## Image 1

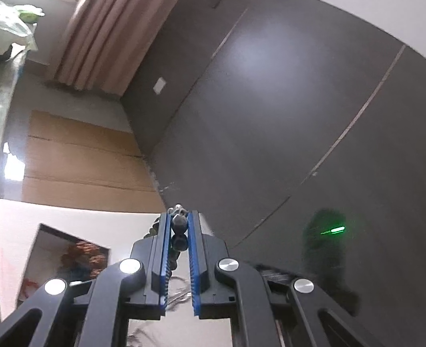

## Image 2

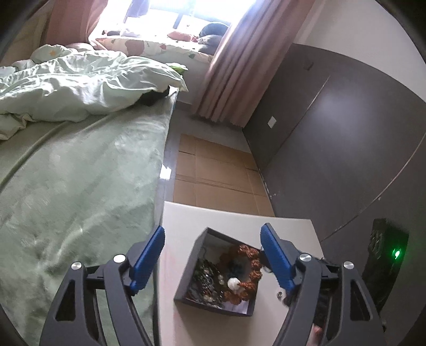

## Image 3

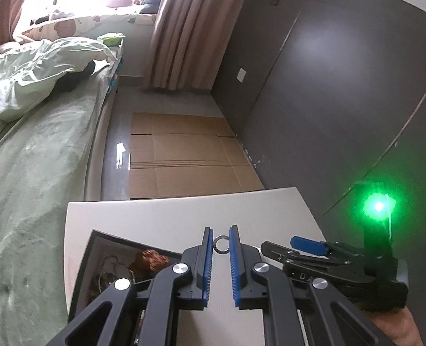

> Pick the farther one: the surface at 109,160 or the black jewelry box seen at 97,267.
The surface at 109,160 is further.
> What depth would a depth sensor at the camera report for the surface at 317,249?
About 207 mm.
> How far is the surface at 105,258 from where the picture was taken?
Estimated at 191 mm.
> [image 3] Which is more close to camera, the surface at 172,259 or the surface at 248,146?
The surface at 172,259, it seems.
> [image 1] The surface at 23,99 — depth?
Roughly 1068 mm.
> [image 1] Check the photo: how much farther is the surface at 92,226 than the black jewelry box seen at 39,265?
The surface at 92,226 is 122 mm farther back.
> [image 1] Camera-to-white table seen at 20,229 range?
Its depth is about 276 mm.
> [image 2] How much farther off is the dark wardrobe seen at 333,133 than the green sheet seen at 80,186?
Around 481 mm, I think.
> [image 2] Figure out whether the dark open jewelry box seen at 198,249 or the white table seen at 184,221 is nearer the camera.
The dark open jewelry box is closer to the camera.
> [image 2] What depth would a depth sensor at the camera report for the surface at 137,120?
462 mm from the camera.
